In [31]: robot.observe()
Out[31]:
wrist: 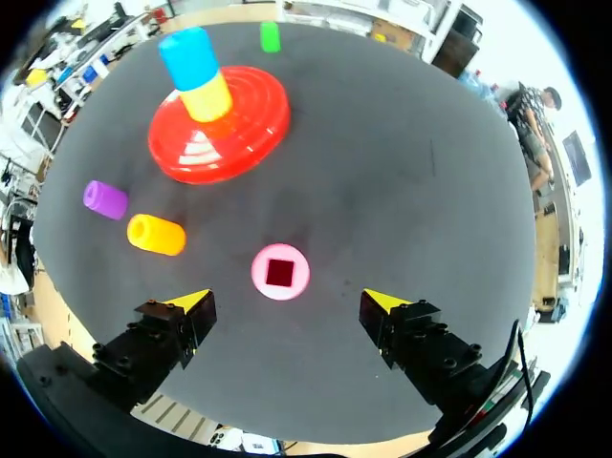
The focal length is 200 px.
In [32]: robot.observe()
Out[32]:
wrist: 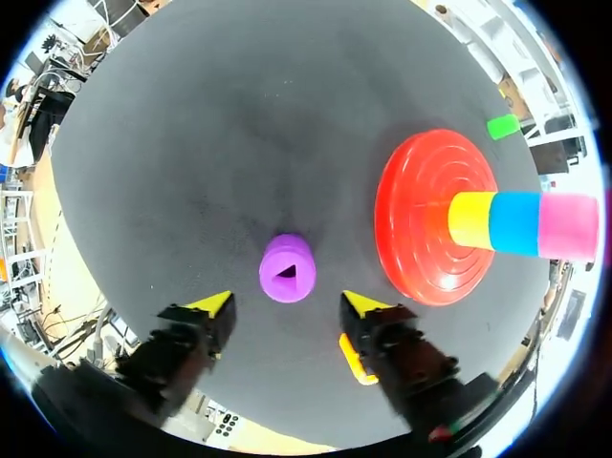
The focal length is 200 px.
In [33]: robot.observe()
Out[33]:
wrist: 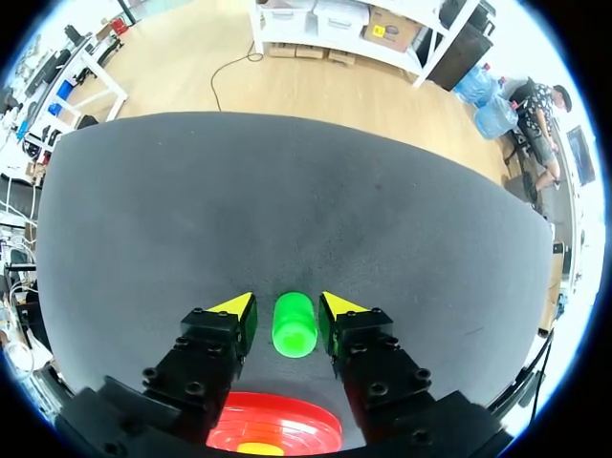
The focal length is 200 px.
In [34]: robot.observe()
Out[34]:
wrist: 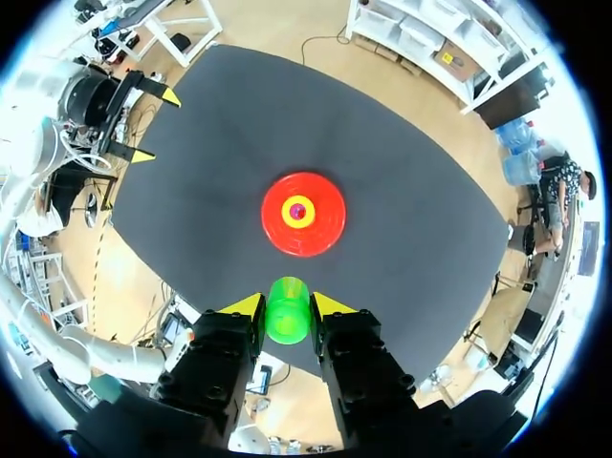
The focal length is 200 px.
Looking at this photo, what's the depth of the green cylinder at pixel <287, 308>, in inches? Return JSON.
{"answer_in": 4.2}
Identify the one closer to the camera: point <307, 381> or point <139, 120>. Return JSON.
{"answer": "point <307, 381>"}
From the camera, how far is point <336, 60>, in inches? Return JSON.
{"answer_in": 42.1}
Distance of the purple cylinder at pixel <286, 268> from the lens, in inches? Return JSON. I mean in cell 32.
{"answer_in": 4.0}
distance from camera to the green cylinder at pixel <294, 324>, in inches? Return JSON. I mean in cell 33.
{"answer_in": 3.5}
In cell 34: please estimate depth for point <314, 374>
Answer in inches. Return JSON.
{"answer_in": 17.0}
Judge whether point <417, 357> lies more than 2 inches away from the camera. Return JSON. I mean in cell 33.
{"answer": true}
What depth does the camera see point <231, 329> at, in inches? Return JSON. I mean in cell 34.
{"answer_in": 3.0}
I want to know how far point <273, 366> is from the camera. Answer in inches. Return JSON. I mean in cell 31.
{"answer_in": 6.0}
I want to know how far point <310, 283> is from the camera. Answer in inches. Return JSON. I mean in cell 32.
{"answer_in": 4.0}
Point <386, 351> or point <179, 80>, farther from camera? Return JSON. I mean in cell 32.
{"answer": "point <179, 80>"}
